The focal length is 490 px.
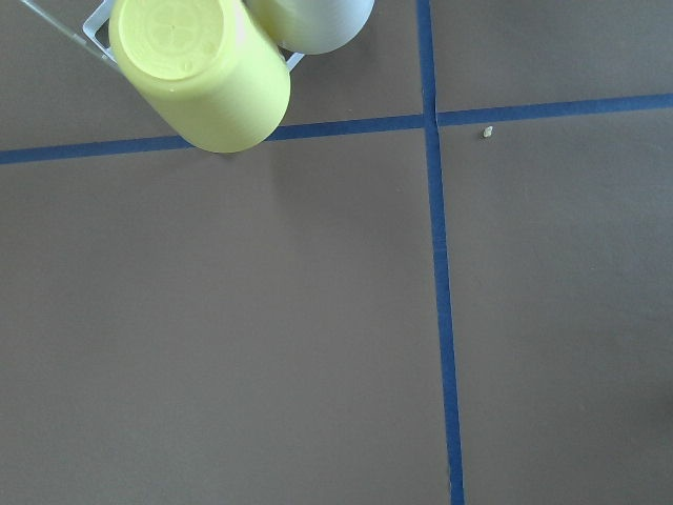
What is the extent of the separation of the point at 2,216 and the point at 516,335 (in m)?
0.390

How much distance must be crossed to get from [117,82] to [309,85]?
0.142m

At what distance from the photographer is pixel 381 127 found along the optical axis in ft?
1.152

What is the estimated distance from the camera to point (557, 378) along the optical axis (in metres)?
0.349

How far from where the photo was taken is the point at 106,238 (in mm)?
362

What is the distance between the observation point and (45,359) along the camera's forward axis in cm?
36.7

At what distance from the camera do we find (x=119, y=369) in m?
0.364

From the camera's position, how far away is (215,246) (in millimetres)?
359

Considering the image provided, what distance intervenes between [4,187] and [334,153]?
9.81 inches

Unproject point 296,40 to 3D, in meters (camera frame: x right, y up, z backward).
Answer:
(-0.022, 0.114, -0.261)

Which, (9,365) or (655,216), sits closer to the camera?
(655,216)

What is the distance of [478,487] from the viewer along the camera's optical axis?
35.3 cm

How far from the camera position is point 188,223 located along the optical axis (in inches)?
14.14

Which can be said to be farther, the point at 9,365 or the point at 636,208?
the point at 9,365

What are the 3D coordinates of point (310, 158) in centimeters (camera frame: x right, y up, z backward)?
(-1.9, 7.0, -35.4)

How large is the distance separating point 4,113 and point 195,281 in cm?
19.1

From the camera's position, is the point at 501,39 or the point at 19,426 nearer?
the point at 501,39

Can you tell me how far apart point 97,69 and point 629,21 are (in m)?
0.383

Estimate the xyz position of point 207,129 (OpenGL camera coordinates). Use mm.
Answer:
(-64, 62, -241)

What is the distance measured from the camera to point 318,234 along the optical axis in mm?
355

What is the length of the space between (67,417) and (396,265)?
0.272 metres
